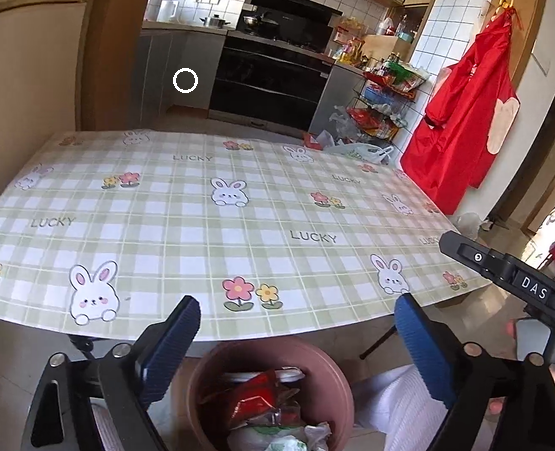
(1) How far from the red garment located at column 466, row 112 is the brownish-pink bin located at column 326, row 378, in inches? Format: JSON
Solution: {"value_in": 40.0}
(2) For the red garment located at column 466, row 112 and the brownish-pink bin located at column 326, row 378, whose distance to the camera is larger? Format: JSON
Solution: {"value": "red garment"}
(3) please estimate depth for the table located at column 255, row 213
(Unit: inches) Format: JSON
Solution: {"value_in": 18.5}
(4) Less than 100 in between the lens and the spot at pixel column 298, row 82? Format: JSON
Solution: {"value": true}
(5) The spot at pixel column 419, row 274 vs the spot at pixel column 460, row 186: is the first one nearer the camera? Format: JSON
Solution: {"value": true}
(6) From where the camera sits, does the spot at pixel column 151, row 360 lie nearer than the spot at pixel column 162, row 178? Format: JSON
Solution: {"value": true}
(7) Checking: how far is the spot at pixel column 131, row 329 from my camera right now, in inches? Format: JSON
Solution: {"value_in": 9.7}
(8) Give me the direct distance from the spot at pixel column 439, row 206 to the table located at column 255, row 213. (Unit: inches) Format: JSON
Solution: {"value_in": 32.8}
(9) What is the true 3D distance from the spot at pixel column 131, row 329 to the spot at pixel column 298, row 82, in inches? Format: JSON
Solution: {"value_in": 84.7}
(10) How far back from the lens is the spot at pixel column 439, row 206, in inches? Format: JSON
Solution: {"value_in": 36.1}
